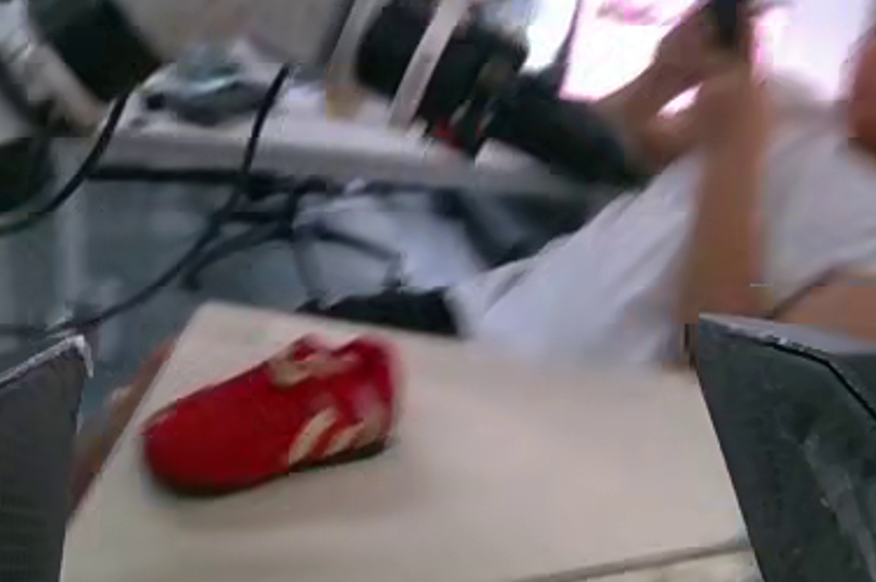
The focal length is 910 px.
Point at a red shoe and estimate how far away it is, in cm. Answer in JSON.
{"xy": [313, 406], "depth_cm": 52.2}
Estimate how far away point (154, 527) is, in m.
0.49
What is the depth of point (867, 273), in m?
0.87
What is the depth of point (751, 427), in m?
0.09
